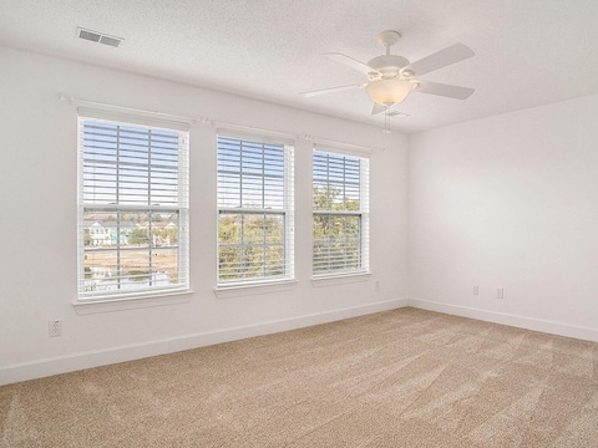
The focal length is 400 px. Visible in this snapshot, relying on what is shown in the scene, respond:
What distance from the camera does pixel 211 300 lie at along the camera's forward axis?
168 inches

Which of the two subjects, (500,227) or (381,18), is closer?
(381,18)

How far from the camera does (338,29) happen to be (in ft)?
9.40

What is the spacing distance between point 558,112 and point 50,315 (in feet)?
17.9

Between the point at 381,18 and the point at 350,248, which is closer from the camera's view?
the point at 381,18

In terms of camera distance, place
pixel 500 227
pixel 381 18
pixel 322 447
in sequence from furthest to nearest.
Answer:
pixel 500 227, pixel 381 18, pixel 322 447

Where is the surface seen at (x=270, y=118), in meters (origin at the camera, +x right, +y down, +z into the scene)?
(-0.30, -1.20, 4.66)

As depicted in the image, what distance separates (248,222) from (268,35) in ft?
6.84

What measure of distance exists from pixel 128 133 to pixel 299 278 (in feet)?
7.87

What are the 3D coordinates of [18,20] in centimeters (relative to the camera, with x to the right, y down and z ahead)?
(-190, -139, 294)

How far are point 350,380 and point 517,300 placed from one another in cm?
279

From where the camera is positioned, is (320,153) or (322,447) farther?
(320,153)

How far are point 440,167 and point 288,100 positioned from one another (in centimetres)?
250

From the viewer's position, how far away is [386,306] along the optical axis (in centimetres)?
578

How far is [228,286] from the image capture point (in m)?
4.33

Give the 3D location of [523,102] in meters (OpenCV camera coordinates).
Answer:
(2.57, -1.39, 4.43)

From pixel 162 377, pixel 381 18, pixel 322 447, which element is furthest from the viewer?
pixel 162 377

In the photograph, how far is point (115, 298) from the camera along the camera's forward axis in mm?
3740

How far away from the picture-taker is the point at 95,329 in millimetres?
3667

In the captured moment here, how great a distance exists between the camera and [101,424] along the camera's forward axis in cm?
259

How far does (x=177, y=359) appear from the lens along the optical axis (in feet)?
12.5

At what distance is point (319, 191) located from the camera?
516 centimetres

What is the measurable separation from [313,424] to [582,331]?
3440mm
